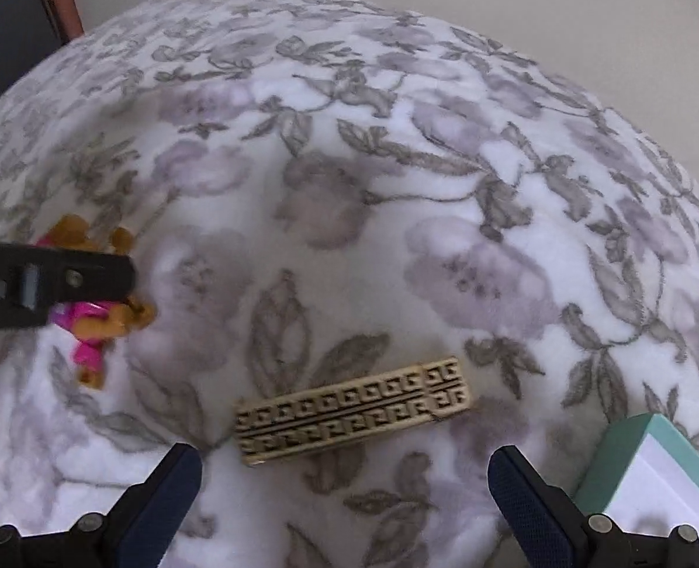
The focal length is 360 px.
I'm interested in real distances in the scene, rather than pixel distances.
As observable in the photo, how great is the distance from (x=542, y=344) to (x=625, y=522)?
0.093 meters

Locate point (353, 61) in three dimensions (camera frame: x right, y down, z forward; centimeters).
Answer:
(0.4, -17.7, 24.5)

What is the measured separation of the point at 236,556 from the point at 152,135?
0.242 metres

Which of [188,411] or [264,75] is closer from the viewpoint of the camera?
[188,411]

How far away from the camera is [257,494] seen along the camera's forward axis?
0.107m

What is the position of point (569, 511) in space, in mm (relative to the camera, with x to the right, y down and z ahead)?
(54, 52, 61)

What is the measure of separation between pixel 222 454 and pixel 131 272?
0.079 meters

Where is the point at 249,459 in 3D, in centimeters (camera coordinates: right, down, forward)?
(-3.2, 5.4, 10.0)

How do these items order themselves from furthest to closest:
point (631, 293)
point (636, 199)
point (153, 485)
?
point (636, 199) > point (631, 293) > point (153, 485)

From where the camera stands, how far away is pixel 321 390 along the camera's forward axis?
0.112 metres

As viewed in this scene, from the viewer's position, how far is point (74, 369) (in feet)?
0.412

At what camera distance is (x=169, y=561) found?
90 millimetres

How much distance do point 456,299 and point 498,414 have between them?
5.0cm

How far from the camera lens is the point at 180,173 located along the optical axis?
18.1cm

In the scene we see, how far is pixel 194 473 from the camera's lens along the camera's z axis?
0.089m

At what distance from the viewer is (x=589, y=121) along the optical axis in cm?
23.2

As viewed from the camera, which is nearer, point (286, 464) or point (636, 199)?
point (286, 464)

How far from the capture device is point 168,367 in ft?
0.421

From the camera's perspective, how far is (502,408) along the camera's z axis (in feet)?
0.405

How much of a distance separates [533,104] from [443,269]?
0.188m

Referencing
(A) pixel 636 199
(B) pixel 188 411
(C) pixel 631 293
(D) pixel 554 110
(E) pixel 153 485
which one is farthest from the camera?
(D) pixel 554 110

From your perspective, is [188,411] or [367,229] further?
[367,229]

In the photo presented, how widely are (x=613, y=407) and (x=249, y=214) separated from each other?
0.191m
